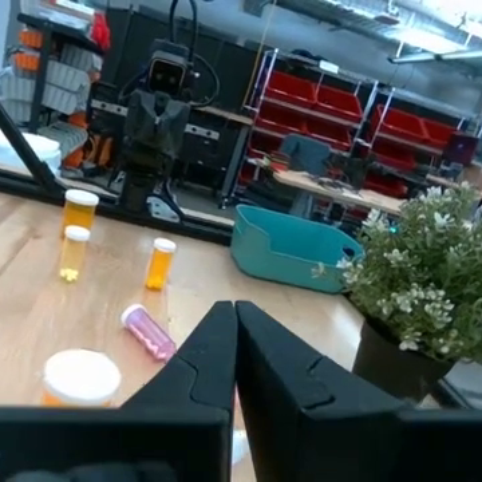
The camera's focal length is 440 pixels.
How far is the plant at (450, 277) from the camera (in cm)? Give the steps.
True size ≈ 14.8 cm
Opposite edges: (429, 355), (475, 190)
Size in pixels = √((475 - 429)² + (355 - 190)²) = 171 px
Distance from the camera = focal length × true size / size in pixels = 440 × 14.8 / 171 = 38.1 cm
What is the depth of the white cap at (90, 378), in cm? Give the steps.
True size ≈ 4.5 cm
Opposite edges: (43, 378), (121, 378)
Size in pixels = 121 - 43 = 78 px
Distance from the camera = focal length × true size / size in pixels = 440 × 4.5 / 78 = 25.4 cm
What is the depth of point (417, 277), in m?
0.36
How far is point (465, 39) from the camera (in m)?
4.45
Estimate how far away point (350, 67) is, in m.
4.71
